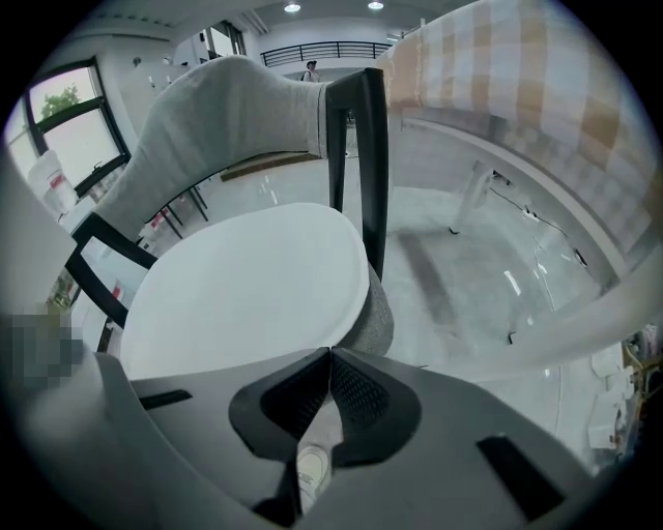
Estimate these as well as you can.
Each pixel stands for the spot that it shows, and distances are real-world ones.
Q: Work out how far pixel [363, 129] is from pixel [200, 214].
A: 1924 mm
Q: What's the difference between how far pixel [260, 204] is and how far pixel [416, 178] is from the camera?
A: 640 mm
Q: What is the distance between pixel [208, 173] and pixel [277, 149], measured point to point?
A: 181 mm
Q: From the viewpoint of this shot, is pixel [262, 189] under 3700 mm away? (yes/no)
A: Yes
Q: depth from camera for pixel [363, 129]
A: 111 mm
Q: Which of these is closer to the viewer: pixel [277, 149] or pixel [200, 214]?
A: Pixel [277, 149]
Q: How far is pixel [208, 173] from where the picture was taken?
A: 280 mm
